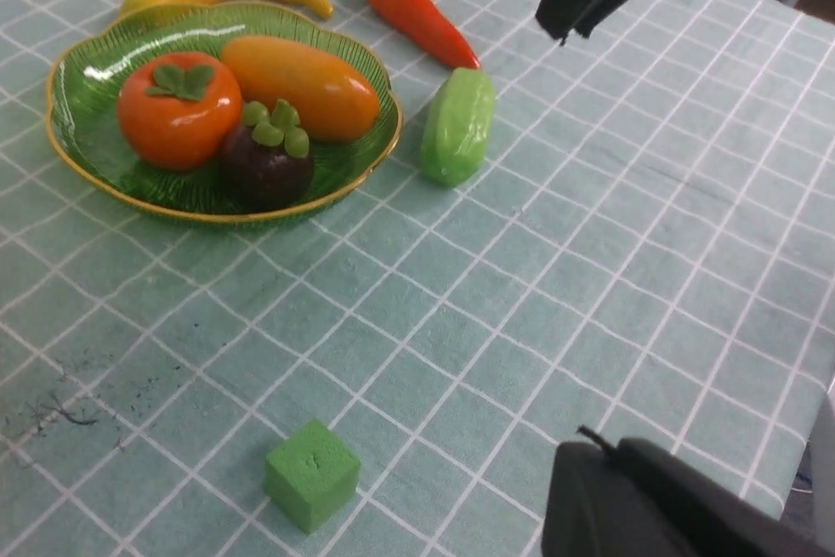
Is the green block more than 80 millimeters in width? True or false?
false

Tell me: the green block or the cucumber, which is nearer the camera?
the green block

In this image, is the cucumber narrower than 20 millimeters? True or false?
false

